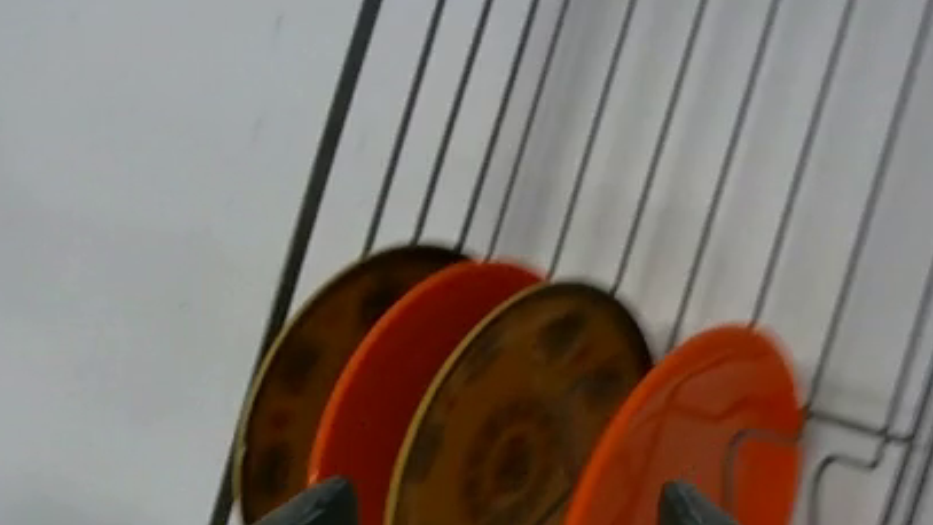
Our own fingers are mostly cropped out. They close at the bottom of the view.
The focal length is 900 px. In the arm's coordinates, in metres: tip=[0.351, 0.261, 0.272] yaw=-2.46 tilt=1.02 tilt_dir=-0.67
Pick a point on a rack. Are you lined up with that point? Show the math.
Rack: at (805, 95)
Where the gripper would land, going straight down: (722, 492)
Offset right in the image: about 0.040 m
Offset up in the image: about 0.167 m
Image right, in the arm's axes = (cos(yaw), sin(yaw)) = (cos(-2.46), sin(-2.46)) = (-0.777, -0.630)
Image up, in the arm's axes = (-sin(yaw), cos(yaw)) = (0.630, -0.777)
Move = offset right * image right + offset up * image up = 0.040 * (-0.777, -0.630) + 0.167 * (0.630, -0.777) = (0.074, -0.155) m
Target = tip + move = (0.351, 0.261) + (0.074, -0.155) = (0.425, 0.106) m
Length of the move = sqrt(0.074^2 + (-0.155)^2) = 0.172 m
Lined up (within 0.02 m)? 0.172 >= 0.02, so no
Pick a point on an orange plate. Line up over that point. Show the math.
Orange plate: at (725, 386)
Where the gripper would land, going straight down: (722, 492)
Offset right in the image: about 0.013 m
Offset up in the image: about 0.036 m
Image right, in the arm's axes = (cos(yaw), sin(yaw)) = (cos(-2.46), sin(-2.46)) = (-0.777, -0.630)
Image up, in the arm's axes = (-sin(yaw), cos(yaw)) = (0.630, -0.777)
Move = offset right * image right + offset up * image up = 0.013 * (-0.777, -0.630) + 0.036 * (0.630, -0.777) = (0.013, -0.036) m
Target = tip + move = (0.351, 0.261) + (0.013, -0.036) = (0.364, 0.225) m
Length of the move = sqrt(0.013^2 + (-0.036)^2) = 0.038 m
Lined up before the move (within 0.02 m)? 0.038 >= 0.02, so no
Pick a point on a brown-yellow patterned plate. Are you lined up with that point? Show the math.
Brown-yellow patterned plate: at (521, 402)
Where the gripper would land, going straight down: (722, 492)
Offset right in the image: about -0.060 m
Offset up in the image: about 0.032 m
Image right, in the arm's axes = (cos(yaw), sin(yaw)) = (cos(-2.46), sin(-2.46)) = (-0.777, -0.630)
Image up, in the arm's axes = (-sin(yaw), cos(yaw)) = (0.630, -0.777)
Move = offset right * image right + offset up * image up = -0.060 * (-0.777, -0.630) + 0.032 * (0.630, -0.777) = (0.067, 0.013) m
Target = tip + move = (0.351, 0.261) + (0.067, 0.013) = (0.418, 0.274) m
Length of the move = sqrt(0.067^2 + 0.013^2) = 0.068 m
Lined up (within 0.02 m)? 0.068 >= 0.02, so no
